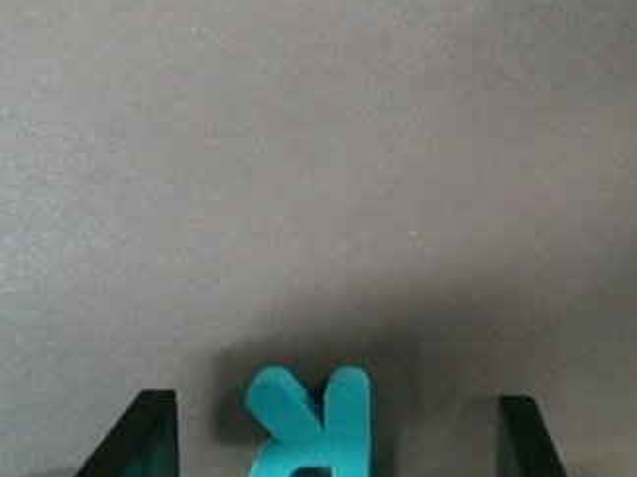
From the fingertips, the distance to the teal letter at [331, 442] comes to 0.4 inches.
